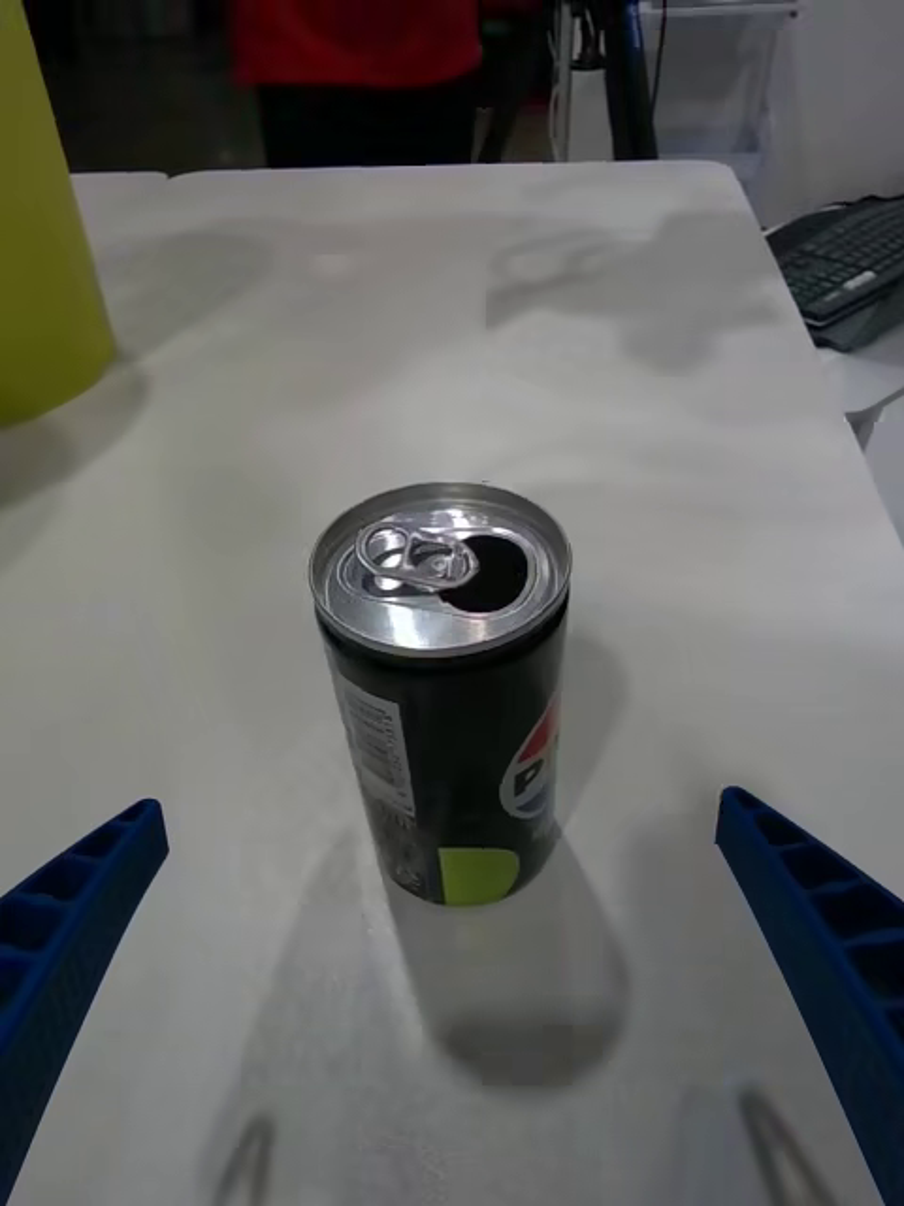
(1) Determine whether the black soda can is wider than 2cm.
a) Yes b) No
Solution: a
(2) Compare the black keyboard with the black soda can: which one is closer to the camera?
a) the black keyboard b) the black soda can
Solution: b
